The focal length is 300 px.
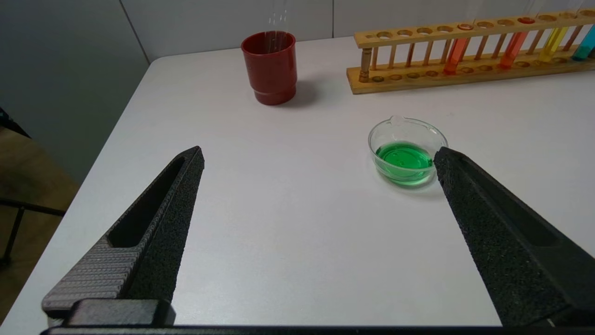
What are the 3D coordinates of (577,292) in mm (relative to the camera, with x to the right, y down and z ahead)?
(59, 27, 63)

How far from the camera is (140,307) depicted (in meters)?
0.061

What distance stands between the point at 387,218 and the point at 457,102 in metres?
0.246

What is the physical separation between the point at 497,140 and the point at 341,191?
0.735 feet

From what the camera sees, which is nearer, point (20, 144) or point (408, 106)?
point (408, 106)

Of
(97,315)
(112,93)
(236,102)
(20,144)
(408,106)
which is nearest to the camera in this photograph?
(97,315)

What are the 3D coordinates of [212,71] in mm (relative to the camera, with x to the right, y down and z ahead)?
(-159, -182, 580)

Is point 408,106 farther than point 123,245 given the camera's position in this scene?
Yes

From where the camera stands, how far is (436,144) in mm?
364

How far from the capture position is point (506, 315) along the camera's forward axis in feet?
0.257

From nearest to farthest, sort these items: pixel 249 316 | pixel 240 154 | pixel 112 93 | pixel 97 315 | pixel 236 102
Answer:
1. pixel 97 315
2. pixel 249 316
3. pixel 240 154
4. pixel 236 102
5. pixel 112 93

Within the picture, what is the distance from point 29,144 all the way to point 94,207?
1.970 meters

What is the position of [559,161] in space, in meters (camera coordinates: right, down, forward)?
(0.321, -0.005, 0.359)

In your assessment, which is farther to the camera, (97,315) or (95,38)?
(95,38)

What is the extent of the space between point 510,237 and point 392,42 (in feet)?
1.331

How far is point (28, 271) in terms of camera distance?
1.199 m

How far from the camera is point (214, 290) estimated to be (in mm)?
290

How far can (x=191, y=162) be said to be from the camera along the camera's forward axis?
4.29 inches

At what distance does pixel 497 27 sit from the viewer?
0.419 metres

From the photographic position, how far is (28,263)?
1227 millimetres

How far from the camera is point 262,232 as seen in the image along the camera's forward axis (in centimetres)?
32.8

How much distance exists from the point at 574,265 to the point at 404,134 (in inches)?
13.07

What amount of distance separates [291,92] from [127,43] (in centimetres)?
40.4
